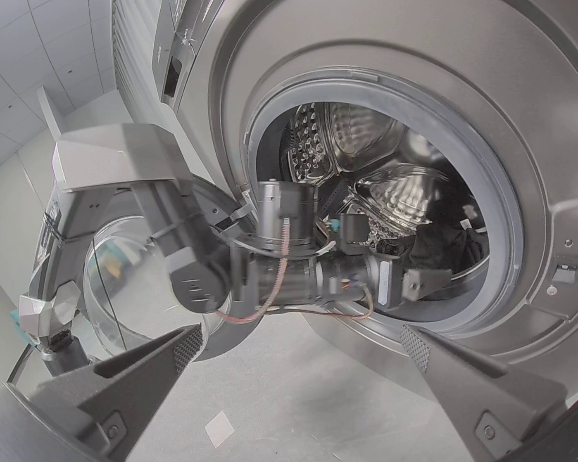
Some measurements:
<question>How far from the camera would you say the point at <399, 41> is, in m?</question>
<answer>Roughly 0.079 metres from the viewpoint.</answer>
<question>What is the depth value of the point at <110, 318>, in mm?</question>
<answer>I'd say 372 millimetres.</answer>
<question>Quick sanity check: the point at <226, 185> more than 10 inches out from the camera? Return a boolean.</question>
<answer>true</answer>
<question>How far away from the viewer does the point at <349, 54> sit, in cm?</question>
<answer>I'd estimate 10.3 centimetres.</answer>
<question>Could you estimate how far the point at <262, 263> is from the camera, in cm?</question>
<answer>It's roughly 19.5 centimetres from the lens.</answer>
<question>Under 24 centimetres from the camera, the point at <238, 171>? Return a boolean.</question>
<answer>false</answer>
